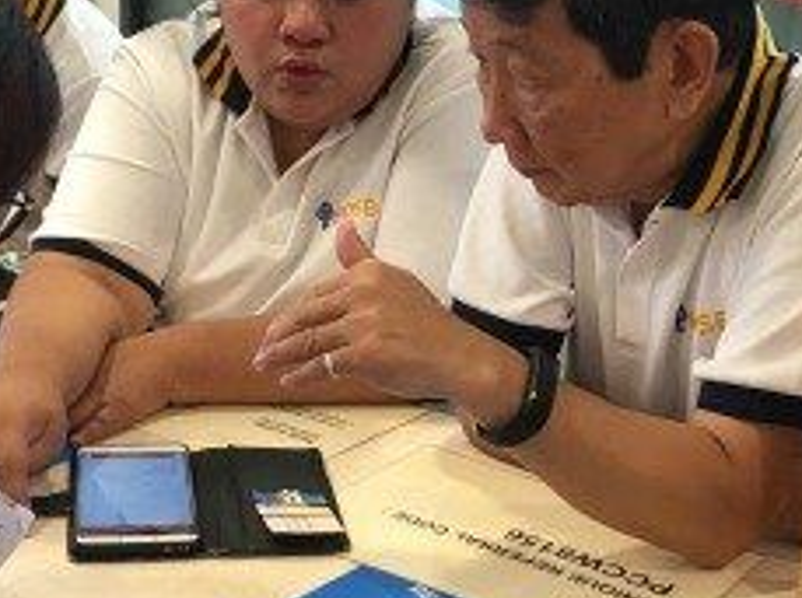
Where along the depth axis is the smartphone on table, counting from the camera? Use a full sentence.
The smartphone on table sits 1.23 m from the camera.
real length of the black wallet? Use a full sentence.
In real life, the black wallet is about 0.16 m long.
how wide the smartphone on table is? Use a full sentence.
The real width of the smartphone on table is roughly 0.07 m.
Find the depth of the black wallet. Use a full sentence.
In camera coordinates, the black wallet has a depth of 1.23 m.
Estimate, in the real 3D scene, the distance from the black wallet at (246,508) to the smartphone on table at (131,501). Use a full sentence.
The straight-line distance between the black wallet at (246,508) and the smartphone on table at (131,501) is 0.07 m.
